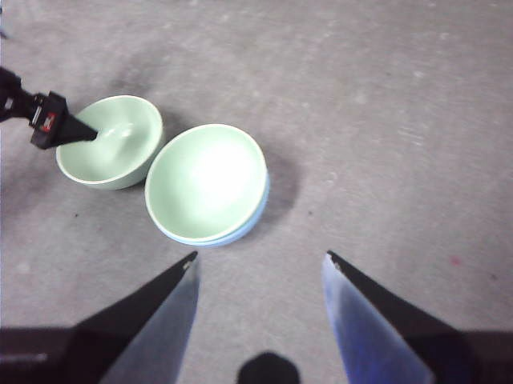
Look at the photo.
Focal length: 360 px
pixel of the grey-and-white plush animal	No grey-and-white plush animal in view.
required lateral move for the single bowl located at [108, 148]	Left.
